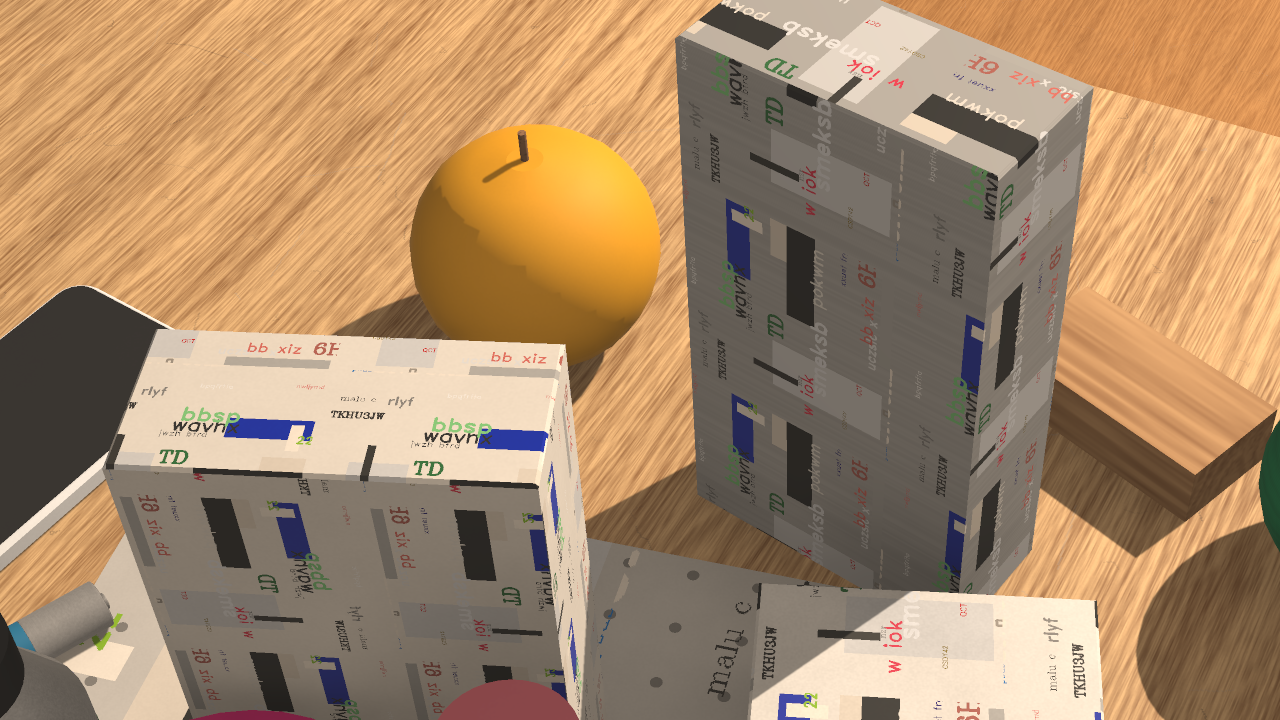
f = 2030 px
(1) Please determine how far apart the battery at 64,622 and the block at 1152,407 are.
Solution: About 31.6 cm
(2) Please compute the straight-line distance between the box at 875,283 and the spot at 667,320.
Solution: About 17.3 cm
(3) what is distance of the battery at 64,622 to the camera
Solution: About 56.6 cm
(4) Camera-to-box at 875,283 range?
Solution: About 49.0 cm
(5) What's the camera's distance to the block at 1152,407?
Solution: About 59.1 cm
(6) How much more remote from the camera is the spot at 667,320 than the spot at 412,425?
Solution: About 24.8 cm
